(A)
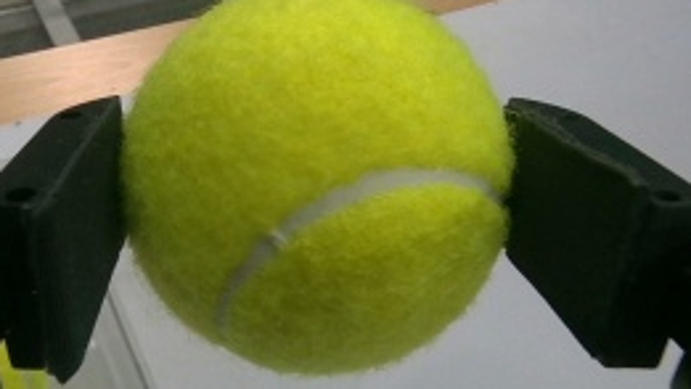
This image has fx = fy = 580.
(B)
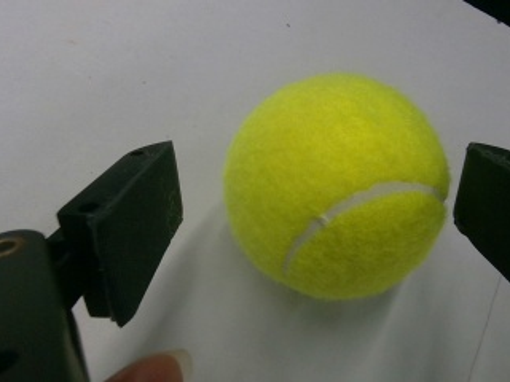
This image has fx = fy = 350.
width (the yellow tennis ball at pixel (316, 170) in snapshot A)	56 millimeters
